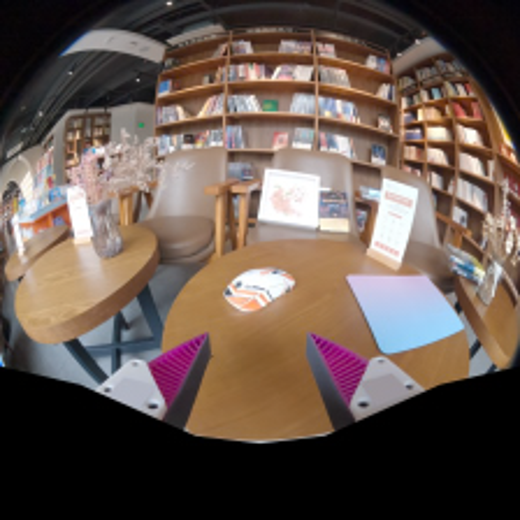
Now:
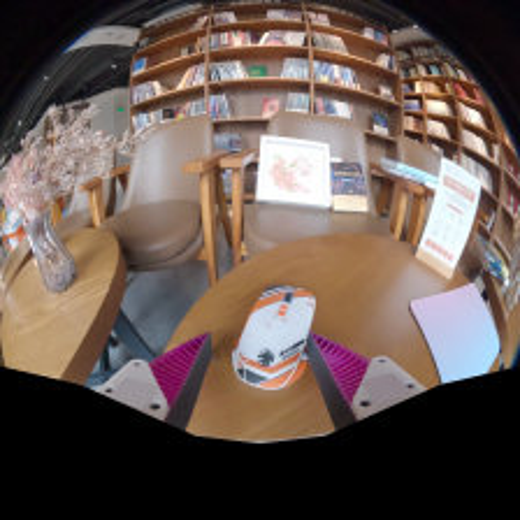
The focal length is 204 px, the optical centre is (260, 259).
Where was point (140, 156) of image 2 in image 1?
[166, 176]
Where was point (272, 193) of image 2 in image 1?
[271, 215]
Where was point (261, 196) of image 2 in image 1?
[262, 216]
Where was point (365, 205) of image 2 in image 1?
[347, 226]
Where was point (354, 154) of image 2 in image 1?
[341, 184]
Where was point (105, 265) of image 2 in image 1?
[146, 246]
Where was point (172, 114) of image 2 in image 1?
[193, 140]
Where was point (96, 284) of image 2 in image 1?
[140, 254]
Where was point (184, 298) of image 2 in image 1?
hidden
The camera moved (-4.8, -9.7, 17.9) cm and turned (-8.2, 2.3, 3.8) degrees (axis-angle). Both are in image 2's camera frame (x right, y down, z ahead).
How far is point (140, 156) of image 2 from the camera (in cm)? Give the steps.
In image 1: (166, 176)
Lens distortion: too large to triangulate
Estimated depth ≈ 78.3 cm
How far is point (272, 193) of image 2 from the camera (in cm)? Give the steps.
In image 1: (271, 215)
Lens distortion: small
Without the rotation = (271, 215) rotated by (8.2, -2.3, -3.8) degrees = (259, 183)
Shift in x = 259 - 272 = -13 px
Pixels from centre = 259 - 260 = -1 px
Depth = (focal length × move right - pixels from centre × move ahead) / shift = (204 × (-4.8) - (-1) × 17.9) / (-13) = (-979.2 - (-17.9)) / (-13) = -961.3 / (-13) = 73.9 cm
